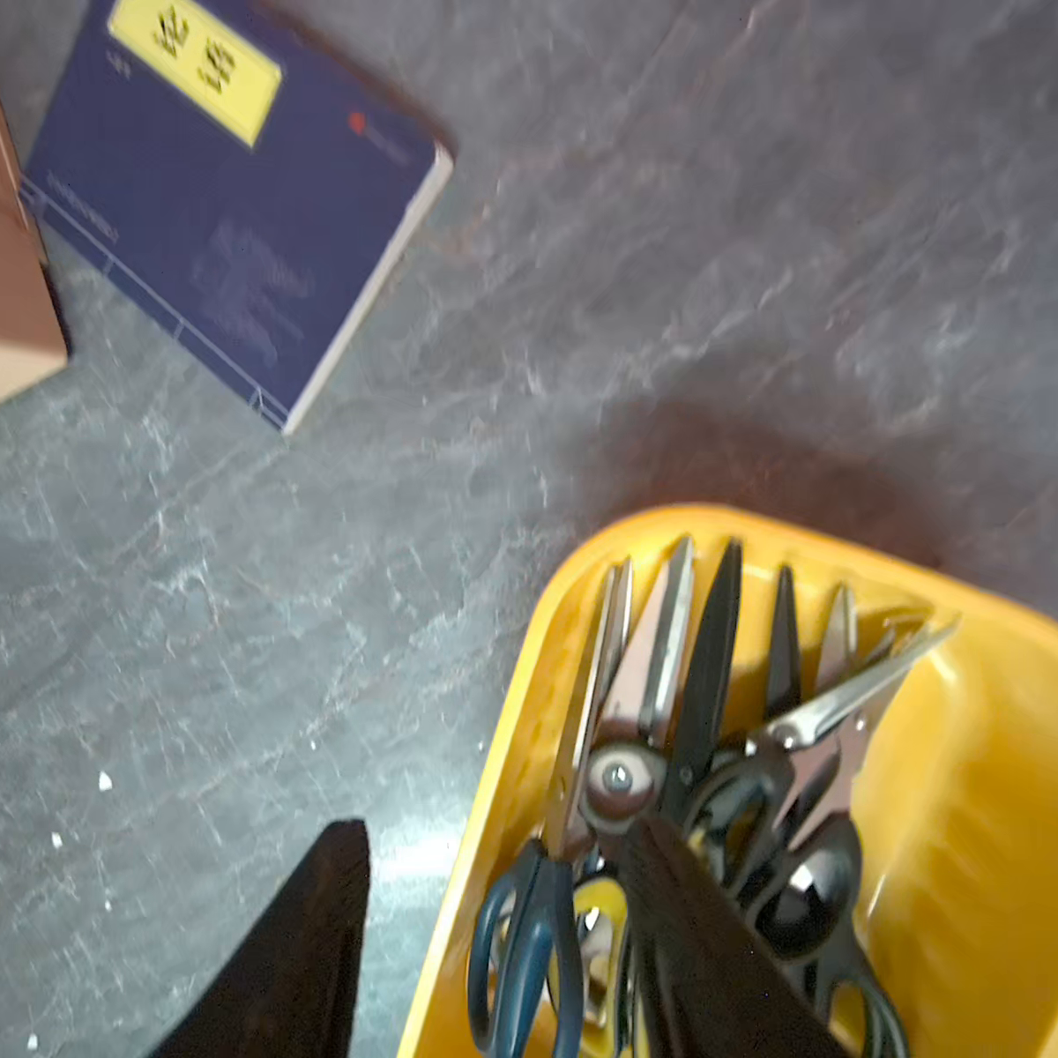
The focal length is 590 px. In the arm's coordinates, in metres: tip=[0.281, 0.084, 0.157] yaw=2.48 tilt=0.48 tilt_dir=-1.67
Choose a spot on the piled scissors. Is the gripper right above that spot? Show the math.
Piled scissors: pixel (756, 799)
Going straight down, the gripper lands at: (591, 638)
Error right in the picture ~ 0.059 m
Error up in the picture ~ -0.045 m
Picture right, in the arm's axes = (cos(yaw), sin(yaw)) = (cos(2.48), sin(2.48)) = (-0.789, 0.614)
Picture up, in the arm's axes = (-sin(yaw), cos(yaw)) = (-0.614, -0.789)
Move = error right * picture right + error up * picture up = 0.059 * (-0.789, 0.614) + (-0.045) * (-0.614, -0.789) = (-0.019, 0.072) m
Goal = tip + move = (0.281, 0.084) + (-0.019, 0.072) = (0.262, 0.156) m
Length of the move = sqrt((-0.019)**2 + 0.072**2) = 0.074 m
Lined up (within 0.02 m)? 0.074 >= 0.02, so no
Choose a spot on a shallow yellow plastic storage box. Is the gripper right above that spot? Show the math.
Shallow yellow plastic storage box: pixel (1008, 799)
Going straight down, the gripper lands at: (591, 638)
Error right in the picture ~ 0.136 m
Error up in the picture ~ -0.038 m
Picture right, in the arm's axes = (cos(yaw), sin(yaw)) = (cos(2.48), sin(2.48)) = (-0.789, 0.614)
Picture up, in the arm's axes = (-sin(yaw), cos(yaw)) = (-0.614, -0.789)
Move = error right * picture right + error up * picture up = 0.136 * (-0.789, 0.614) + (-0.038) * (-0.614, -0.789) = (-0.084, 0.113) m
Goal = tip + move = (0.281, 0.084) + (-0.084, 0.113) = (0.197, 0.197) m
Length of the move = sqrt((-0.084)**2 + 0.113**2) = 0.141 m
Lined up (within 0.02 m)? 0.141 >= 0.02, so no
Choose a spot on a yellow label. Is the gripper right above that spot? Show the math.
Yellow label: pixel (220, 71)
Going straight down, the gripper lands at: (591, 638)
Error right in the picture ~ -0.163 m
Error up in the picture ~ 0.220 m
Picture right, in the arm's axes = (cos(yaw), sin(yaw)) = (cos(2.48), sin(2.48)) = (-0.789, 0.614)
Picture up, in the arm's axes = (-sin(yaw), cos(yaw)) = (-0.614, -0.789)
Move = error right * picture right + error up * picture up = -0.163 * (-0.789, 0.614) + 0.220 * (-0.614, -0.789) = (-0.006, -0.274) m
Goal = tip + move = (0.281, 0.084) + (-0.006, -0.274) = (0.275, -0.190) m
Length of the move = sqrt((-0.006)**2 + (-0.274)**2) = 0.274 m
Lined up (within 0.02 m)? 0.274 >= 0.02, so no
